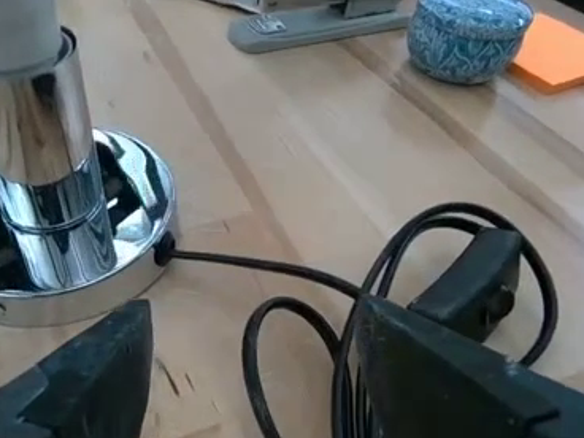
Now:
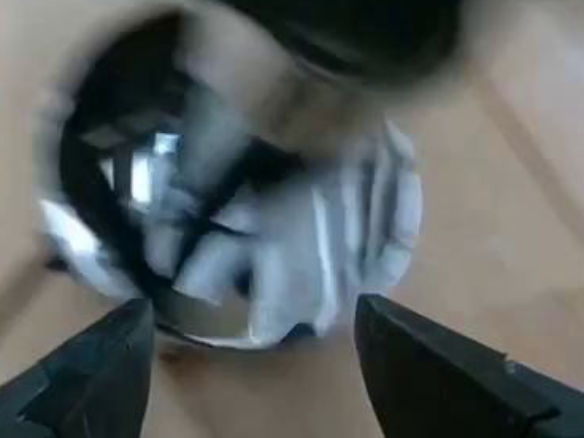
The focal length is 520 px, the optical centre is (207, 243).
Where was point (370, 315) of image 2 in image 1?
on the gripper
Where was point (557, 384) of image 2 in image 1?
on the gripper
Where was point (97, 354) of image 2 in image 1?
on the gripper
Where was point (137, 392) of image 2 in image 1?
on the gripper
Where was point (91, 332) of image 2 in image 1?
on the gripper
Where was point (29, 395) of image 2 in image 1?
on the gripper
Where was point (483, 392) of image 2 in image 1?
on the gripper
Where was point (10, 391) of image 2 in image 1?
on the gripper
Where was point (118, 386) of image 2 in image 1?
on the gripper
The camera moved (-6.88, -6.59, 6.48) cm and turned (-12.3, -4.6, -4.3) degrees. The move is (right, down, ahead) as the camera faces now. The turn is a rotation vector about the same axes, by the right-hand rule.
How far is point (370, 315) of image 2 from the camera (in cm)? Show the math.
Match in image 1: it moves with the camera, so can't triangulate
Depth: about 9.9 cm
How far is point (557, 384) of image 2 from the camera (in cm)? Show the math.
Match in image 1: it moves with the camera, so can't triangulate
Depth: about 6.9 cm
